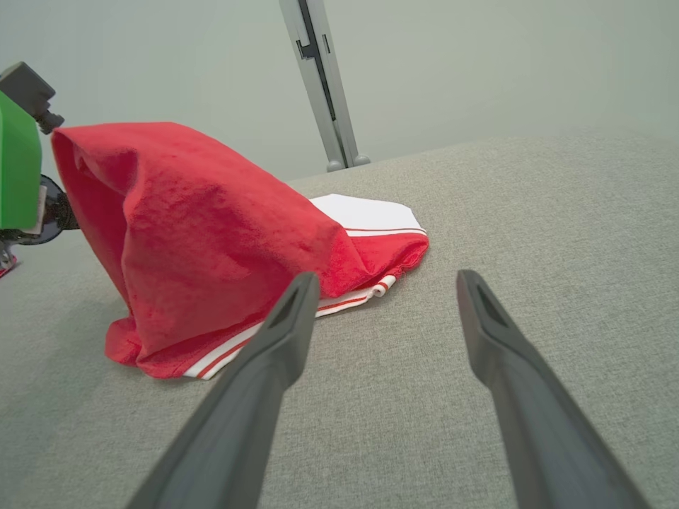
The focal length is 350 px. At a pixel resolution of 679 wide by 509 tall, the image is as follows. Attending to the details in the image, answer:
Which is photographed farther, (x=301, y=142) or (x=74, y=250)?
(x=301, y=142)

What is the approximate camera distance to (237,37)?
73.3 cm

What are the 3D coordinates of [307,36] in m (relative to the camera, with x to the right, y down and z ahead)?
(-0.067, -0.456, 0.729)

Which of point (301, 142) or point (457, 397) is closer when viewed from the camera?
point (457, 397)

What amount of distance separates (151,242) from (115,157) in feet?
0.162

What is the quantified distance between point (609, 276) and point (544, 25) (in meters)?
0.694

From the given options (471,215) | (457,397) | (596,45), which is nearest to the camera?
(457,397)

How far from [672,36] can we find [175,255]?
3.373 feet

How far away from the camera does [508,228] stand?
302 mm

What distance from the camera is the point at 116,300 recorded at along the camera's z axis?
1.204 ft

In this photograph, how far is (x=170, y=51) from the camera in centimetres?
75.0

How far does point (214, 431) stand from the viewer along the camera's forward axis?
63 mm

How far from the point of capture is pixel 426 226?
1.088 ft

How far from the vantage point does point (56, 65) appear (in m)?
0.766

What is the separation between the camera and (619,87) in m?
0.717

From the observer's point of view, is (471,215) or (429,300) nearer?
(429,300)

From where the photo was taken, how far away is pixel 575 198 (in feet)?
1.034

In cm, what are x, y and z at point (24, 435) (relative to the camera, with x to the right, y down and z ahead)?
(-23.7, 13.6, 27.1)

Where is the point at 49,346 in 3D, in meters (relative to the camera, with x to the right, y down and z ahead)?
(-0.268, 0.086, 0.339)

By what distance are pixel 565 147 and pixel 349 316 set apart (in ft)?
1.159

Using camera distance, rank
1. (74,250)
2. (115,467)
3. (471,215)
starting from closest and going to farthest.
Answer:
(115,467)
(471,215)
(74,250)

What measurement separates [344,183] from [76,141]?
305 millimetres

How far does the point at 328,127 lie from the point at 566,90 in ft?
1.823
